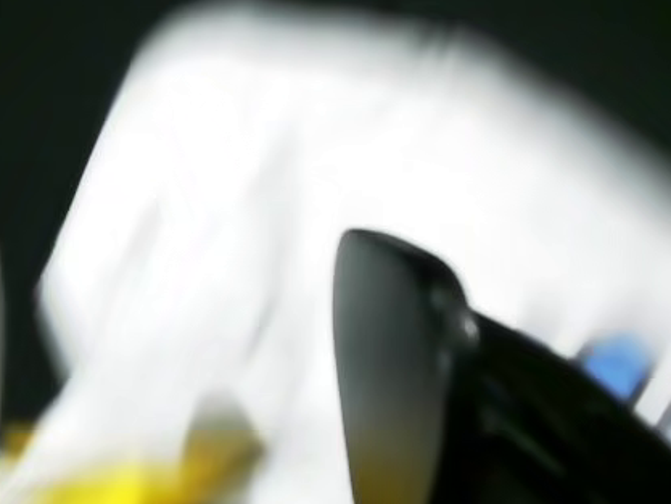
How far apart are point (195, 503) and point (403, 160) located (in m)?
0.13

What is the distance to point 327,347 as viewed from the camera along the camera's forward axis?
0.26 meters

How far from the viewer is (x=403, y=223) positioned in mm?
282

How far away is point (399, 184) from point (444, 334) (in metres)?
0.21

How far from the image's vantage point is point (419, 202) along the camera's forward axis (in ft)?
0.94

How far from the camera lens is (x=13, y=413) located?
0.25 m

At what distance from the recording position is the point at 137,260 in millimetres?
274

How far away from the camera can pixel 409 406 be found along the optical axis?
0.09 m

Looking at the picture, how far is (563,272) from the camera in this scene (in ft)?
0.90

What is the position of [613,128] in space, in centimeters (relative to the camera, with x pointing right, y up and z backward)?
(8.4, 3.8, -30.0)

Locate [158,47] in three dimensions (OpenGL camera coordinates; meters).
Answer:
(-0.065, 0.075, -0.319)

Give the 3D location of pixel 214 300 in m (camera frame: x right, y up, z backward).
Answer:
(-0.038, -0.015, -0.269)

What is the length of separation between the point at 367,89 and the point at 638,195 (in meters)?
0.09

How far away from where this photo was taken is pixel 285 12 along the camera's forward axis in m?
0.33

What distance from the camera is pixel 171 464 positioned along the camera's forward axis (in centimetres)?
24.2

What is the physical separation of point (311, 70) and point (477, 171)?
0.07m

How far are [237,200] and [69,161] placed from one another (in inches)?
2.42
